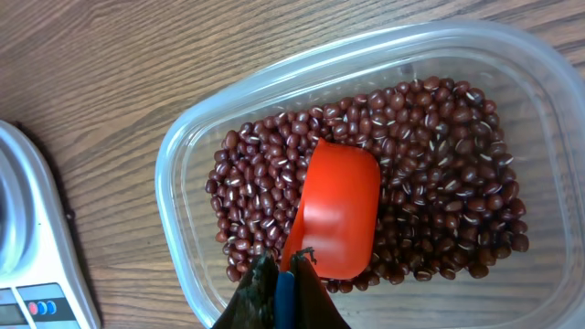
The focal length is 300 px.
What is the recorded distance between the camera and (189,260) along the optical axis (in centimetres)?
13.7

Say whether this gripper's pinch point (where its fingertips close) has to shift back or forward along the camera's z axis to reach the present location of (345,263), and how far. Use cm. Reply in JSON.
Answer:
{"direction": "forward", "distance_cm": 2.6}

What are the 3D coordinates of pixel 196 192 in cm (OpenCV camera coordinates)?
(-5.1, 1.6, 16.2)

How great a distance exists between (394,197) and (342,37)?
96mm

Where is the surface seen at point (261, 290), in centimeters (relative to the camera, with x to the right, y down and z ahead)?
(-0.6, 2.9, 6.8)

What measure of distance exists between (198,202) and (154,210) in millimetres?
96

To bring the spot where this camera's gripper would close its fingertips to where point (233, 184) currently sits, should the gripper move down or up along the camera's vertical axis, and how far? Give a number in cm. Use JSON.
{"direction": "up", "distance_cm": 2.4}

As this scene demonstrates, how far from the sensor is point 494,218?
12.3 cm

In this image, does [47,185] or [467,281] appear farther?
[47,185]

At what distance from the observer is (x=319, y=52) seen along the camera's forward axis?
10.4cm

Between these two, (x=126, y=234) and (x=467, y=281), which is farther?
(x=126, y=234)

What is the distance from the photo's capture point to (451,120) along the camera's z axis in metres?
0.12

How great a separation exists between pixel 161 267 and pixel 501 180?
23.9 cm

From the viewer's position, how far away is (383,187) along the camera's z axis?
13.6cm

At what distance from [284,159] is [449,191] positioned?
7.4 cm

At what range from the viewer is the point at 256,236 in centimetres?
14.7

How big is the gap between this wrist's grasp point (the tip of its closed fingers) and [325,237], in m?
0.03

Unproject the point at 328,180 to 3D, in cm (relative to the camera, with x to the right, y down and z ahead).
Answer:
(1.5, 0.7, 11.8)

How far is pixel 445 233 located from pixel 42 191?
306mm

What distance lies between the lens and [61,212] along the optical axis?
0.26 m

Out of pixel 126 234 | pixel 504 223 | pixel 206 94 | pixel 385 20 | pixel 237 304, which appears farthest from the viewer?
pixel 126 234

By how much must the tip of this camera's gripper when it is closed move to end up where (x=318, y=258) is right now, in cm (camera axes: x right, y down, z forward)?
(1.2, 0.3, 2.4)

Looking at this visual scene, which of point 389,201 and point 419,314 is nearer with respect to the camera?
point 389,201

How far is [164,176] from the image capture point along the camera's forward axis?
0.13 m

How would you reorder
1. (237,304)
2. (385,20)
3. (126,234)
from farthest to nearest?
(126,234) > (385,20) > (237,304)

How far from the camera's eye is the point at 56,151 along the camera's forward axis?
267 mm

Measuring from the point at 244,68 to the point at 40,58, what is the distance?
20.3 centimetres
